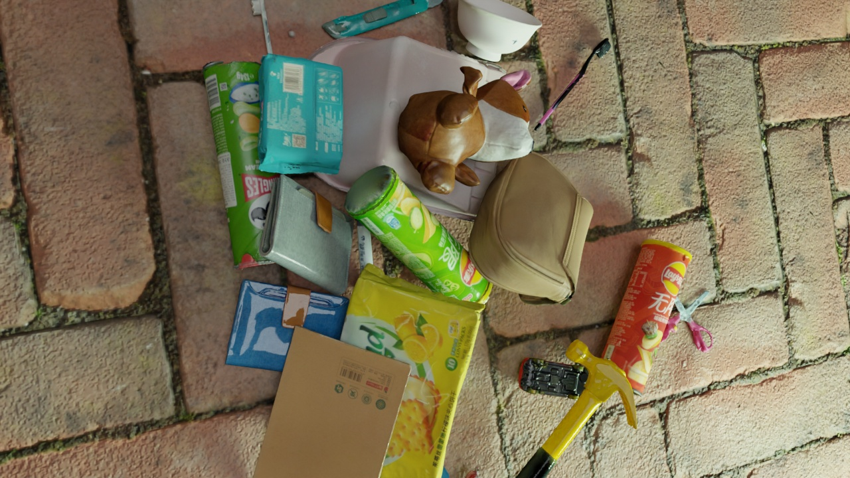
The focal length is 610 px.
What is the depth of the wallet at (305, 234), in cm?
70.6
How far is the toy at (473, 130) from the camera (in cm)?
72.2
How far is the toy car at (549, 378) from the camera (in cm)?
84.3
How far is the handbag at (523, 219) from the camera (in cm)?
78.4
